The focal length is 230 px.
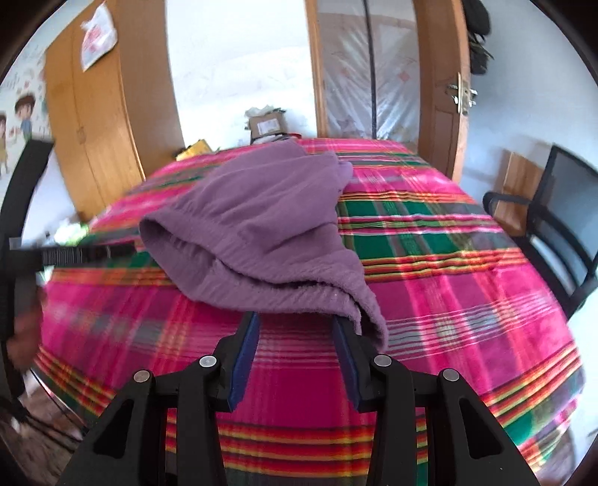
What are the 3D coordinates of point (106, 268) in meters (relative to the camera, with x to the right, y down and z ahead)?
(-0.271, 0.016, 0.240)

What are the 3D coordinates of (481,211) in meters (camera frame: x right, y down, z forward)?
(0.272, -0.068, 0.259)

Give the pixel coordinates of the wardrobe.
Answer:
(93, 142)

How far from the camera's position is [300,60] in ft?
3.44

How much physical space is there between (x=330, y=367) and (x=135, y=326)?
0.567 ft

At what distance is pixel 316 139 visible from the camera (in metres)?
0.64

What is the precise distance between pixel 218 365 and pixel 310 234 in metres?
0.15

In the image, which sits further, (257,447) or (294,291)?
(294,291)

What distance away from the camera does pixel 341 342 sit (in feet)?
0.31

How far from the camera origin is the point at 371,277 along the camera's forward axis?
190mm

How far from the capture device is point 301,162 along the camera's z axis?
237mm

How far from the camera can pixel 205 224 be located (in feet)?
0.66

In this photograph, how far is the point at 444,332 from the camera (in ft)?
0.45

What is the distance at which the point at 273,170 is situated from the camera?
23.1cm

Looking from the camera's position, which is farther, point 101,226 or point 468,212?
point 101,226

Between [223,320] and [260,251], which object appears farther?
[260,251]

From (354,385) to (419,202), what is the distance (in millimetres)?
290

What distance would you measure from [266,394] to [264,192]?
6.86 inches
